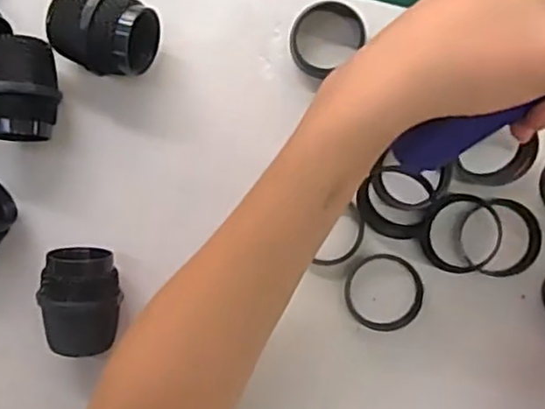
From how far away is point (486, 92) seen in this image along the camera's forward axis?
265mm

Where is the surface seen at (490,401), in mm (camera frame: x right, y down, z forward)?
(124, 113, 395)

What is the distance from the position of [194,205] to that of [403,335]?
14.6cm

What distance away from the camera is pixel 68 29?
37.7cm

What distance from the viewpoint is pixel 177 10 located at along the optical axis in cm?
41.3

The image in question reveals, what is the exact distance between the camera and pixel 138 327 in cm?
32.8

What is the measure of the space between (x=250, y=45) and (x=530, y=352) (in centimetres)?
24.2

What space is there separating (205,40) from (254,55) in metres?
0.032

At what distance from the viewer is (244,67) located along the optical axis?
0.410 metres

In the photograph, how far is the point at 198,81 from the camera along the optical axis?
411mm

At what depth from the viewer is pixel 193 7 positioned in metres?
0.414

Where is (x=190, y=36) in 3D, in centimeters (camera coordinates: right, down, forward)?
(-5.1, -10.3, 41.3)

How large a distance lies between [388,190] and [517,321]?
0.341ft

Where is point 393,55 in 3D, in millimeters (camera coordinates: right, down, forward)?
(46, -57, 268)

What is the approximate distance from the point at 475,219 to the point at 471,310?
5.3 centimetres

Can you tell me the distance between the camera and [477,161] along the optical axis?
407 mm

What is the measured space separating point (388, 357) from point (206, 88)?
7.67 inches

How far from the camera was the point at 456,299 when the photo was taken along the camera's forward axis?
0.399 m
